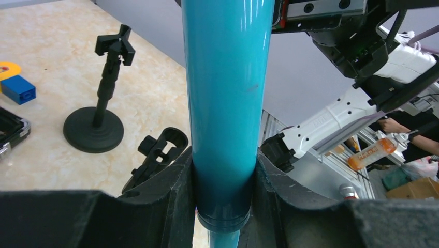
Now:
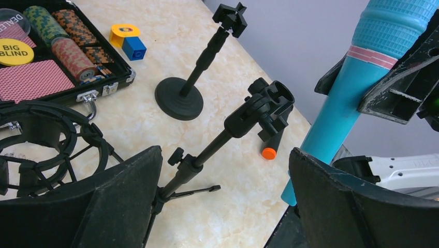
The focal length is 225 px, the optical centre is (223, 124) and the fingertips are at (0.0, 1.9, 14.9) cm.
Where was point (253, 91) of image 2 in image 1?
[143, 151]
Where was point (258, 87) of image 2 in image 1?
[146, 148]
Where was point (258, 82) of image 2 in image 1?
[146, 142]
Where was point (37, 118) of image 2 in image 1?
out of view
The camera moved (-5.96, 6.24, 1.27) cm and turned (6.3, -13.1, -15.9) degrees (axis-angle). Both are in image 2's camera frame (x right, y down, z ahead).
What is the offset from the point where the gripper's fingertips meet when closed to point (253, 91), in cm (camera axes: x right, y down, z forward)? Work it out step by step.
Match in image 1: (143, 151)
Lens distortion: small
Without the rotation = (143, 151) rotated by (-6.3, 13.1, 15.9) degrees = (189, 159)
Disparity in y = 159 - 91 = 68 px
Pixels from centre = 159 - 124 = 35 px
Depth = (focal length × move down - pixels from centre × move ahead) / disparity = (225 × 6.24 - 35 × 1.27) / 68 = (1404 - 44.45) / 68 = 1359.55 / 68 = 20.0 cm
Right of the camera = (x - centre x) × depth / focal length = (253 - 223) × 20.0 / 225 = 2.7 cm
Down from the camera = (y - centre y) × depth / focal length = (91 - 124) × 20.0 / 225 = -2.9 cm
From the fingertips = (right, down, depth) - fingertips = (2.7, -2.9, 20.0) - (0.0, 1.9, 14.9) = (2.7, -4.8, 5.1) cm
If I closed now, would that point be between the fingertips? no
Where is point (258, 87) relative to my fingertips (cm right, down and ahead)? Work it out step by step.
Match in image 1: (146, 148)
Lens distortion: small
Without the rotation = (146, 148) rotated by (-6.3, 13.1, 15.9) degrees = (192, 157)
Disparity in y = 157 - 87 = 70 px
Pixels from centre = 157 - 124 = 33 px
Depth = (focal length × move down - pixels from centre × move ahead) / disparity = (225 × 6.24 - 33 × 1.27) / 70 = (1404 - 41.91) / 70 = 1362.09 / 70 = 19.5 cm
Right of the camera = (x - centre x) × depth / focal length = (258 - 223) × 19.5 / 225 = 3.0 cm
Down from the camera = (y - centre y) × depth / focal length = (87 - 124) × 19.5 / 225 = -3.2 cm
From the fingertips = (right, down, depth) - fingertips = (3.0, -3.2, 19.5) - (0.0, 1.9, 14.9) = (3.0, -5.1, 4.6) cm
If I closed now, would that point be between the fingertips? no
